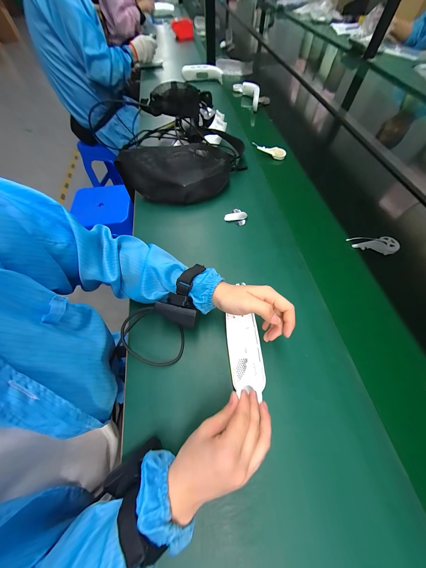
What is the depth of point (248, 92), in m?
0.828
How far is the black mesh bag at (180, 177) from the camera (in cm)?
52.3
